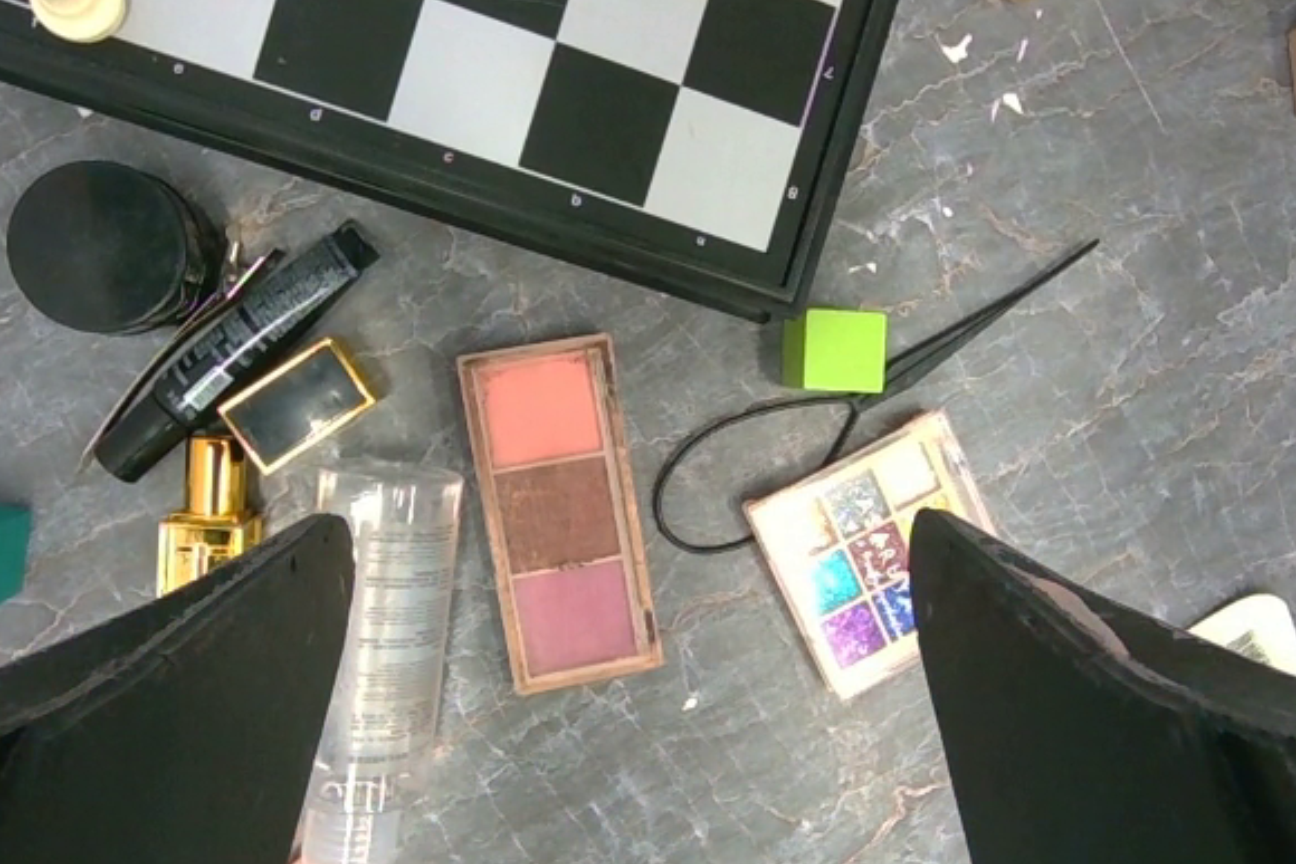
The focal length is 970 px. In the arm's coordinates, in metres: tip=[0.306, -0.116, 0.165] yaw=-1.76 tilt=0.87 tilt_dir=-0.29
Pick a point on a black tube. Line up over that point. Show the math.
Black tube: at (244, 331)
Where the gripper would land: (574, 465)
Gap right in the image ≈ -0.093 m
Gap up in the image ≈ 0.040 m
Image right, in the arm's axes = (cos(yaw), sin(yaw)) = (cos(-1.76), sin(-1.76)) = (-0.188, -0.982)
Image up, in the arm's axes = (-sin(yaw), cos(yaw)) = (0.982, -0.188)
Move = gap right · image right + gap up · image up = -0.093 · (-0.188, -0.982) + 0.040 · (0.982, -0.188) = (0.057, 0.084) m
Goal = tip + move = (0.306, -0.116) + (0.057, 0.084) = (0.363, -0.032) m
Length of the move = √(0.057² + 0.084²) = 0.102 m
Lined up before the move (within 0.02 m)? 0.102 ≥ 0.02, so no
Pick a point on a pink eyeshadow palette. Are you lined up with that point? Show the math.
Pink eyeshadow palette: at (559, 510)
Where the gripper would land: (574, 465)
Gap right in the image ≈ -0.005 m
Gap up in the image ≈ -0.013 m
Image right, in the arm's axes = (cos(yaw), sin(yaw)) = (cos(-1.76), sin(-1.76)) = (-0.188, -0.982)
Image up, in the arm's axes = (-sin(yaw), cos(yaw)) = (0.982, -0.188)
Move = gap right · image right + gap up · image up = -0.005 · (-0.188, -0.982) + (-0.013) · (0.982, -0.188) = (-0.012, 0.007) m
Goal = tip + move = (0.306, -0.116) + (-0.012, 0.007) = (0.294, -0.109) m
Length of the move = √((-0.012)² + 0.007²) = 0.014 m
Lined up (within 0.02 m)? 0.014 < 0.02, so yes
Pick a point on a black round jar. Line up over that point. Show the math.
Black round jar: at (106, 244)
Where the gripper would land: (574, 465)
Gap right in the image ≈ -0.123 m
Gap up in the image ≈ 0.062 m
Image right, in the arm's axes = (cos(yaw), sin(yaw)) = (cos(-1.76), sin(-1.76)) = (-0.188, -0.982)
Image up, in the arm's axes = (-sin(yaw), cos(yaw)) = (0.982, -0.188)
Move = gap right · image right + gap up · image up = -0.123 · (-0.188, -0.982) + 0.062 · (0.982, -0.188) = (0.084, 0.109) m
Goal = tip + move = (0.306, -0.116) + (0.084, 0.109) = (0.390, -0.007) m
Length of the move = √(0.084² + 0.109²) = 0.138 m
Lined up before the move (within 0.02 m)? 0.138 ≥ 0.02, so no
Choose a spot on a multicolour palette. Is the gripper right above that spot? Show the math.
Multicolour palette: at (861, 550)
Where the gripper would land: (574, 465)
Gap right in the image ≈ 0.091 m
Gap up in the image ≈ -0.029 m
Image right, in the arm's axes = (cos(yaw), sin(yaw)) = (cos(-1.76), sin(-1.76)) = (-0.188, -0.982)
Image up, in the arm's axes = (-sin(yaw), cos(yaw)) = (0.982, -0.188)
Move = gap right · image right + gap up · image up = 0.091 · (-0.188, -0.982) + (-0.029) · (0.982, -0.188) = (-0.046, -0.084) m
Goal = tip + move = (0.306, -0.116) + (-0.046, -0.084) = (0.260, -0.200) m
Length of the move = √((-0.046)² + (-0.084)²) = 0.096 m
Lined up (within 0.02 m)? 0.096 ≥ 0.02, so no
